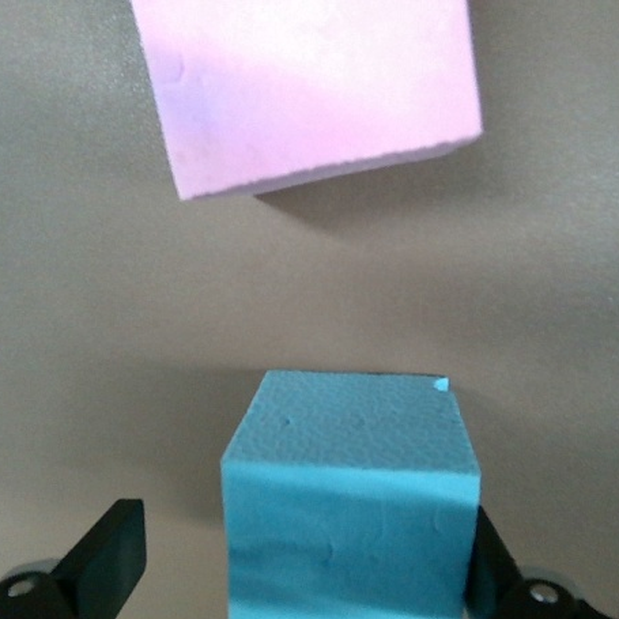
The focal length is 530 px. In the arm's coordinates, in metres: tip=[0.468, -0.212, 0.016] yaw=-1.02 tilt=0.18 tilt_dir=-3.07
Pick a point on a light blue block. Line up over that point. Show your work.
Light blue block: at (351, 472)
Going straight down, the gripper lands at: (300, 531)
Gap right in the picture ≈ 0.018 m
Gap up in the picture ≈ 0.041 m
Picture right, in the arm's axes = (cos(yaw), sin(yaw)) = (cos(-1.02), sin(-1.02)) = (0.523, -0.852)
Picture up, in the arm's axes = (-sin(yaw), cos(yaw)) = (0.852, 0.523)
Move = gap right * picture right + gap up * picture up = 0.018 * (0.523, -0.852) + 0.041 * (0.852, 0.523) = (0.044, 0.006) m
Target = tip + move = (0.468, -0.212) + (0.044, 0.006) = (0.512, -0.206) m
Length of the move = sqrt(0.044^2 + 0.006^2) = 0.044 m
Lined up before moving (within 0.02 m)? 0.044 >= 0.02, so no
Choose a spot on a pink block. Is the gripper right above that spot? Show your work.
Pink block: at (279, 94)
Going straight down, the gripper lands at: (300, 531)
Gap right in the picture ≈ 0.006 m (measured parallel to the ground, though from here the point appears left of the landing spot)
Gap up in the picture ≈ 0.119 m
Picture right, in the arm's axes = (cos(yaw), sin(yaw)) = (cos(-1.02), sin(-1.02)) = (0.523, -0.852)
Picture up, in the arm's axes = (-sin(yaw), cos(yaw)) = (0.852, 0.523)
Move = gap right * picture right + gap up * picture up = 0.006 * (0.523, -0.852) + 0.119 * (0.852, 0.523) = (0.105, 0.057) m
Target = tip + move = (0.468, -0.212) + (0.105, 0.057) = (0.573, -0.155) m
Length of the move = sqrt(0.105^2 + 0.057^2) = 0.119 m
Lined up (within 0.02 m)? 0.119 >= 0.02, so no
